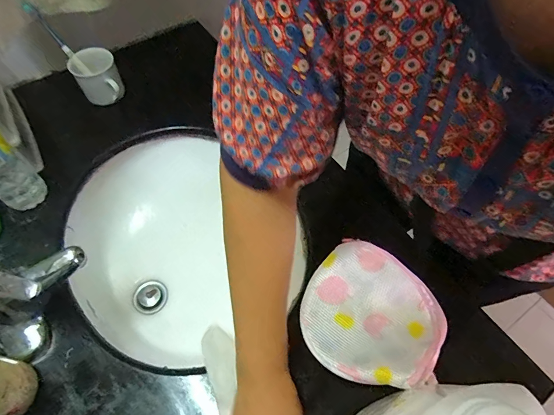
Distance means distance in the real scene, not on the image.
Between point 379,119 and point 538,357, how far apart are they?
142.8cm

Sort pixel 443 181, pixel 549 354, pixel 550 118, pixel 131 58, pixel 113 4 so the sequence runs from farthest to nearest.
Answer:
pixel 549 354
pixel 131 58
pixel 113 4
pixel 443 181
pixel 550 118

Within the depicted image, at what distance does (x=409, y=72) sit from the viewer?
9.61 inches

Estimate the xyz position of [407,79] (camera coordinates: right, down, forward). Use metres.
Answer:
(0.091, -0.089, 0.249)

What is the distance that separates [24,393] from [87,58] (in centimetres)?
55.2

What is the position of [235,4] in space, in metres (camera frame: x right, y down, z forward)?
(-0.034, -0.164, 0.288)

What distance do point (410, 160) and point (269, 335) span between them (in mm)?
238

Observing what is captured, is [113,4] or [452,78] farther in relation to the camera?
[113,4]

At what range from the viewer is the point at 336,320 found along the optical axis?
0.474 meters

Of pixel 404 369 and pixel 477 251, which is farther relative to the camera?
pixel 477 251

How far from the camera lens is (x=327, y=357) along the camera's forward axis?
1.420 ft

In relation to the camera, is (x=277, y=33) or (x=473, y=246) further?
(x=473, y=246)

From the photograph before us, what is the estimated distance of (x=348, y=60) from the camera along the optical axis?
0.252m

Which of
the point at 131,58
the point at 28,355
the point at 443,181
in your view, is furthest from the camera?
the point at 131,58

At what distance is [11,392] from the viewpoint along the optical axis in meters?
0.388

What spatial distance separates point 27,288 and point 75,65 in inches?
16.92

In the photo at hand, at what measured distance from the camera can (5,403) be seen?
0.384 m

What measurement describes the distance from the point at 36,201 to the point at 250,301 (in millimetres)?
424

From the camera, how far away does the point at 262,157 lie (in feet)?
1.081

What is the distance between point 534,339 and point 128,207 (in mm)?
1471

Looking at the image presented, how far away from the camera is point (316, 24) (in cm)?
23.4

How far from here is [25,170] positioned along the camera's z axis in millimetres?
536

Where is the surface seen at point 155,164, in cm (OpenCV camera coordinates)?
(-23.4, -8.4, 68.7)
